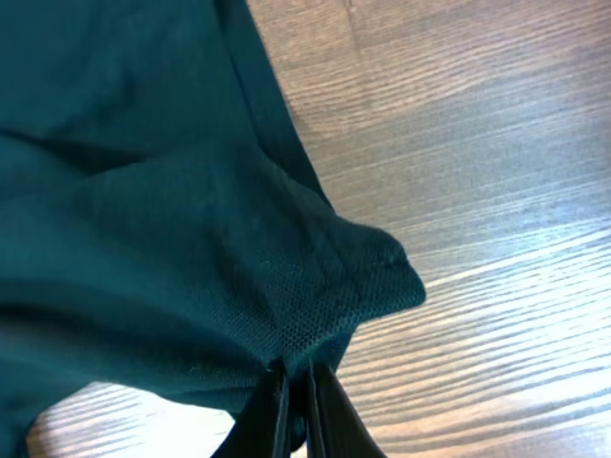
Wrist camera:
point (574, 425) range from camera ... 31.8 centimeters.
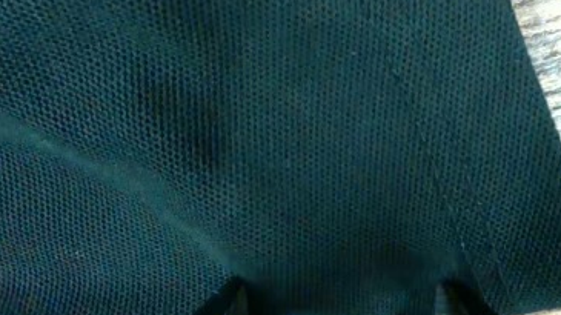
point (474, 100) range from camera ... 8.4 centimeters.
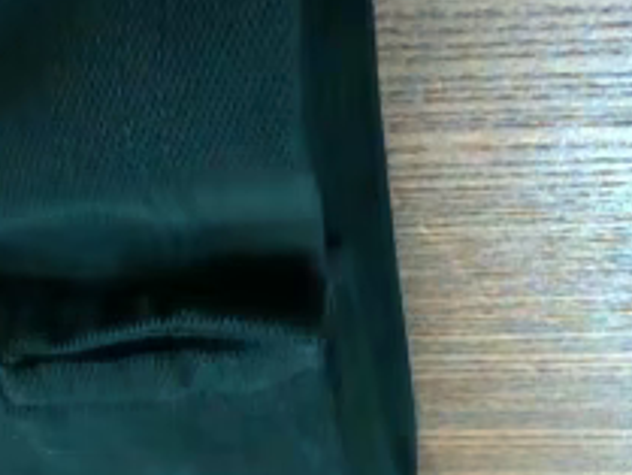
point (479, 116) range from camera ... 15.6 centimeters.
